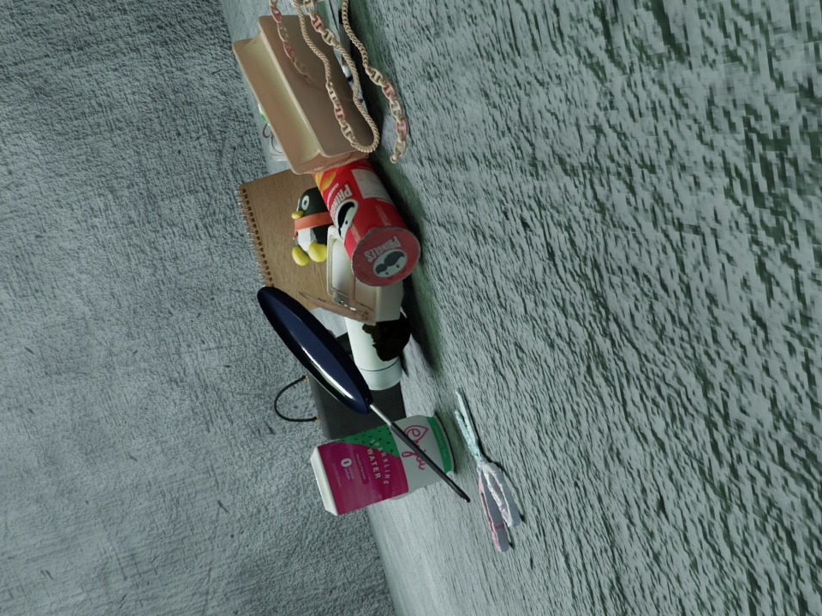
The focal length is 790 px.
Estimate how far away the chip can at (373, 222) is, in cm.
86.7
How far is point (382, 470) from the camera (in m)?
0.936
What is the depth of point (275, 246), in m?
1.171
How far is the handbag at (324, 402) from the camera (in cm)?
124.2
